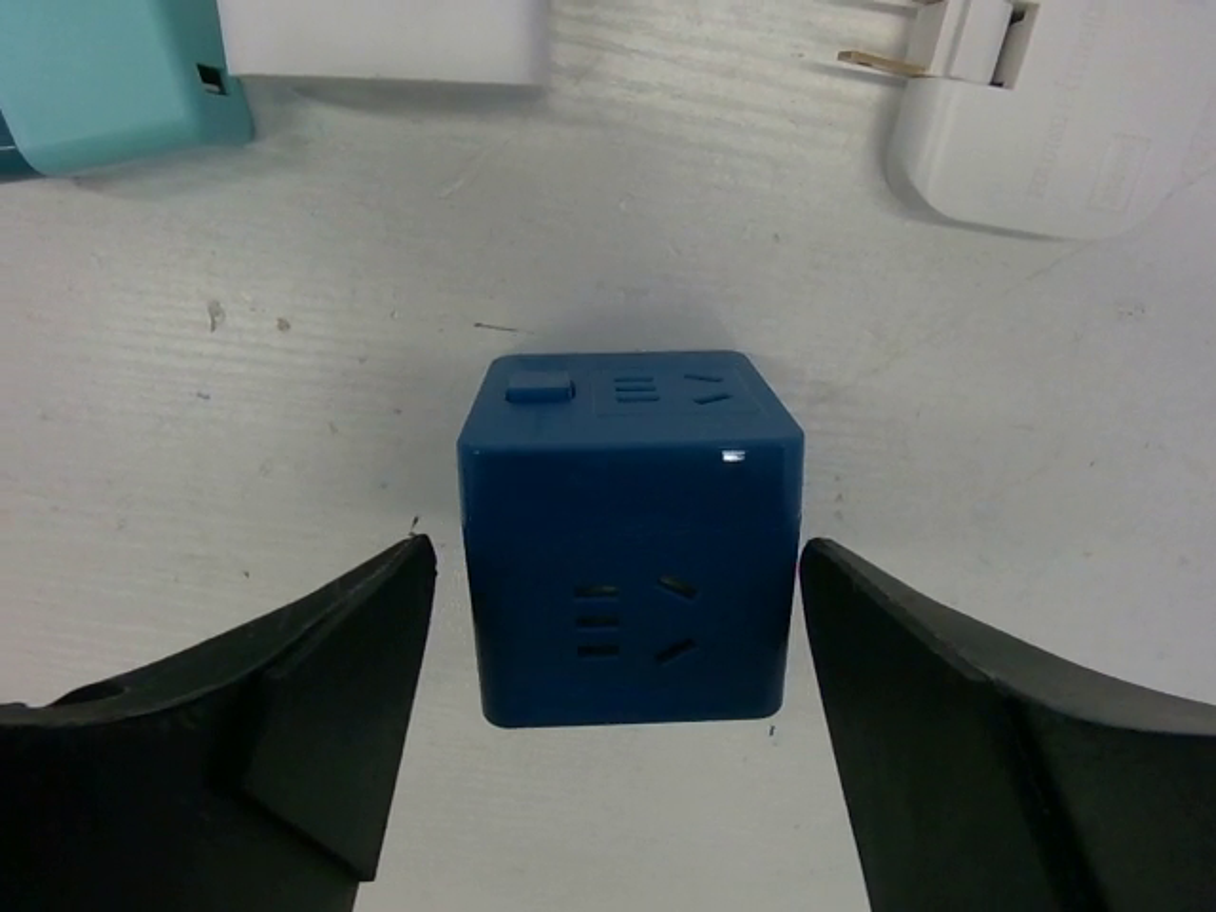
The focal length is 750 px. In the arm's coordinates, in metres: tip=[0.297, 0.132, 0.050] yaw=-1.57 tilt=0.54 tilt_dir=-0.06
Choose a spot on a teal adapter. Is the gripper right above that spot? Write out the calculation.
Teal adapter: at (105, 76)
Where the gripper would land: (616, 557)
Offset right in the picture ≈ -0.086 m
Offset up in the picture ≈ 0.088 m
Picture right, in the arm's axes = (cos(yaw), sin(yaw)) = (cos(-1.57), sin(-1.57)) = (0.001, -1.000)
Picture up, in the arm's axes = (-sin(yaw), cos(yaw)) = (1.000, 0.001)
Move = offset right * picture right + offset up * picture up = -0.086 * (0.001, -1.000) + 0.088 * (1.000, 0.001) = (0.088, 0.086) m
Goal = tip + move = (0.297, 0.132) + (0.088, 0.086) = (0.385, 0.218) m
Length of the move = sqrt(0.088^2 + 0.086^2) = 0.123 m
Lined up (within 0.02 m)? 0.123 >= 0.02, so no
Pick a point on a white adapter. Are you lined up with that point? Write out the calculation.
White adapter: at (380, 35)
Where the gripper would land: (616, 557)
Offset right in the picture ≈ -0.038 m
Offset up in the picture ≈ 0.093 m
Picture right, in the arm's axes = (cos(yaw), sin(yaw)) = (cos(-1.57), sin(-1.57)) = (0.001, -1.000)
Picture up, in the arm's axes = (-sin(yaw), cos(yaw)) = (1.000, 0.001)
Move = offset right * picture right + offset up * picture up = -0.038 * (0.001, -1.000) + 0.093 * (1.000, 0.001) = (0.093, 0.038) m
Goal = tip + move = (0.297, 0.132) + (0.093, 0.038) = (0.390, 0.170) m
Length of the move = sqrt(0.093^2 + 0.038^2) = 0.100 m
Lined up (within 0.02 m)? 0.100 >= 0.02, so no
